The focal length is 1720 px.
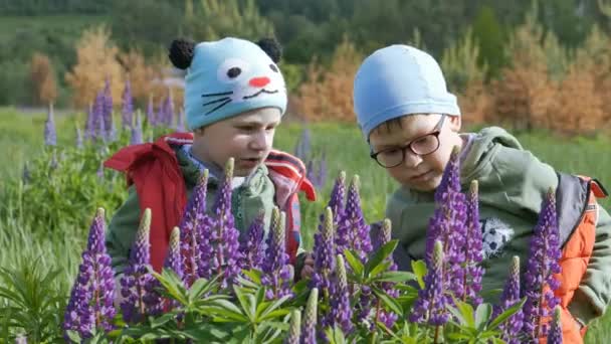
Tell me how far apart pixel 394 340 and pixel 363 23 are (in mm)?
58608

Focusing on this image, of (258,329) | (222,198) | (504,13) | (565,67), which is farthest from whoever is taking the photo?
(504,13)

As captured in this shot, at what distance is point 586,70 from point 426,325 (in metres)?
29.5

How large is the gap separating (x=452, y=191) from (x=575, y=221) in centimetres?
171

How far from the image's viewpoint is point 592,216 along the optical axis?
5454mm

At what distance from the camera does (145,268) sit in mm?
3469

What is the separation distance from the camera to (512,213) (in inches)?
223

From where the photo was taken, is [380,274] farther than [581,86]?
No

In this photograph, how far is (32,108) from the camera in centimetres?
6062

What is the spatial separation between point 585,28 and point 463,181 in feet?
169

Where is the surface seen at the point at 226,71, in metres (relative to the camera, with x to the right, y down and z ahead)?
(-0.27, -0.34, 5.86)

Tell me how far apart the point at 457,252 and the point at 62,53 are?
241 feet

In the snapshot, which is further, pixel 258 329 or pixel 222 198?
pixel 222 198

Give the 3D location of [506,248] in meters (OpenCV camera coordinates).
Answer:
(0.66, 0.25, 5.61)

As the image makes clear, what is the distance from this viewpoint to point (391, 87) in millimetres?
5292

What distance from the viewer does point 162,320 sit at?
323cm

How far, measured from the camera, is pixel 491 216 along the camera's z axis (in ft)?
18.7

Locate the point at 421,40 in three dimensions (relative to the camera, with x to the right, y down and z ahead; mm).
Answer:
(3745, -4231, 55448)

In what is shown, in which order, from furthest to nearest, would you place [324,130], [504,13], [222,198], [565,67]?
[504,13]
[565,67]
[324,130]
[222,198]

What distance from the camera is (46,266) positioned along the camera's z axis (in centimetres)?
763

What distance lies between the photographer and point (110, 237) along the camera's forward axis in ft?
19.0

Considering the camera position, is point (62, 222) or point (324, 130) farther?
point (324, 130)

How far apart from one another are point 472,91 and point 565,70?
2020 millimetres
